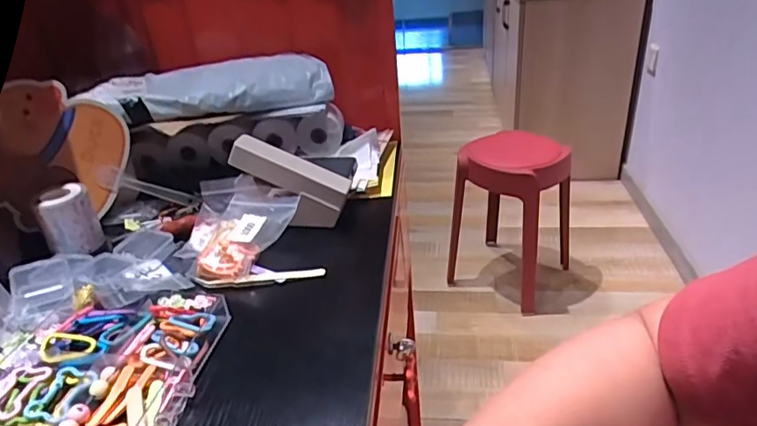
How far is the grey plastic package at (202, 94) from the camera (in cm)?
66.7
